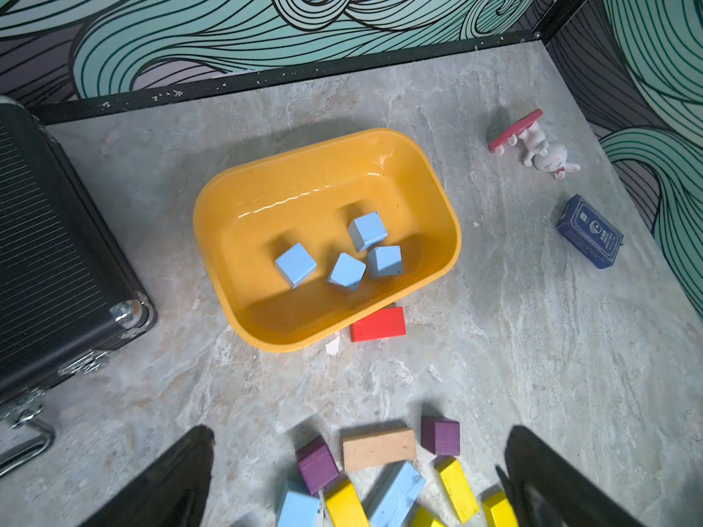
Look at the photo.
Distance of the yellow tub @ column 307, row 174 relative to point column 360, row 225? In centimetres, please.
Estimated: 7.9 centimetres.
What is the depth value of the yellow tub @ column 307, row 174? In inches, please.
It's 12.9 inches away.
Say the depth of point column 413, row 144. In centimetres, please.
Maybe 33.5 centimetres.
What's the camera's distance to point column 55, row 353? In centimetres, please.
Somewhere near 21.2 centimetres.
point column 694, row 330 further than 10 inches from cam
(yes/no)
Yes
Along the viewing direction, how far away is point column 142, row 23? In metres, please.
I'd say 0.311 metres.
